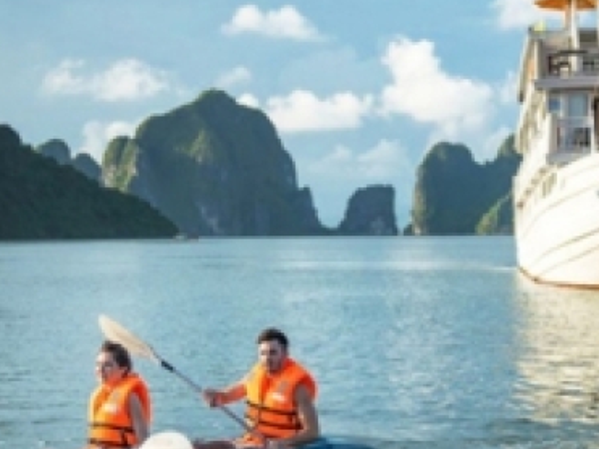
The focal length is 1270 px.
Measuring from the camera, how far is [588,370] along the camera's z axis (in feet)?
80.0

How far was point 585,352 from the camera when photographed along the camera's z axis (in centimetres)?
2712

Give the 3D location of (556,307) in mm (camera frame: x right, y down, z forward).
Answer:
(7988, 2586, 39169)

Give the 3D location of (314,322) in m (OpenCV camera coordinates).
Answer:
(0.45, 3.01, 39.07)

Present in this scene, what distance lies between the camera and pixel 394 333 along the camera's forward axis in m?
34.3

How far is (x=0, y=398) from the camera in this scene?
2276 cm

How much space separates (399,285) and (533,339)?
33.0 m

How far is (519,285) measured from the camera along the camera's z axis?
55802 millimetres

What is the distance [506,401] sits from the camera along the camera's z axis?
822 inches

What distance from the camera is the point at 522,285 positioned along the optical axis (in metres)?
55.3

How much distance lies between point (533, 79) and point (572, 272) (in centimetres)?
695

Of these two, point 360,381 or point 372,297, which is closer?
point 360,381

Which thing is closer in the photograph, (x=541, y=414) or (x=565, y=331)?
(x=541, y=414)

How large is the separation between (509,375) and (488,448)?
25.6 ft

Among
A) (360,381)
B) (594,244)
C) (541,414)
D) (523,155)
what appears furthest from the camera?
(523,155)

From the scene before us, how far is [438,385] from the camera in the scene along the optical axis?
23229 mm

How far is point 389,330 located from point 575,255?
1077 centimetres

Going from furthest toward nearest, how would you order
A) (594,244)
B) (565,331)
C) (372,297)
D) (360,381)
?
(372,297) → (594,244) → (565,331) → (360,381)

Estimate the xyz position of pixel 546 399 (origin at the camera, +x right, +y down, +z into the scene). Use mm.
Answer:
(4107, 2913, 20896)

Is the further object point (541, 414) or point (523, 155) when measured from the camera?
point (523, 155)

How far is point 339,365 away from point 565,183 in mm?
16887

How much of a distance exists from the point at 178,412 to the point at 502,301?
2632cm

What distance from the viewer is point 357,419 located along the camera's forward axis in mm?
19637
